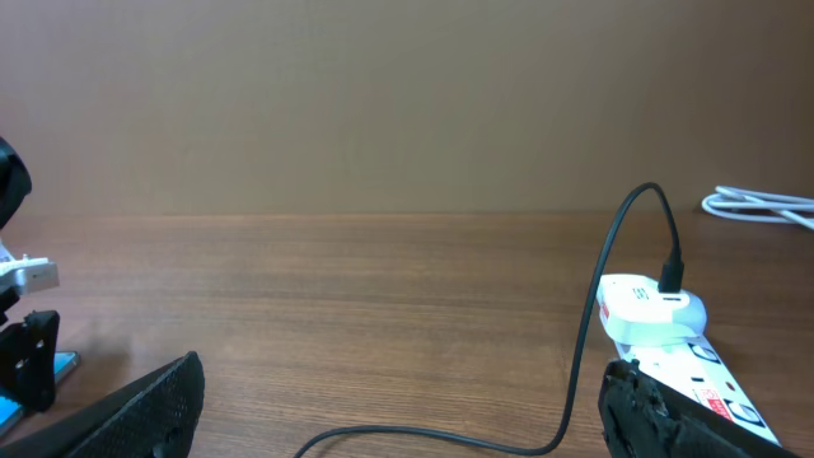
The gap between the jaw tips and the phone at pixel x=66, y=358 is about 428 millimeters.
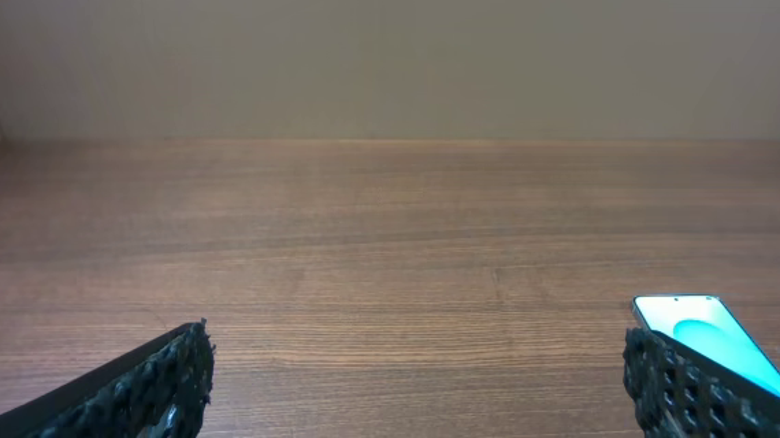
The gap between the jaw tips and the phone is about 311 millimeters.
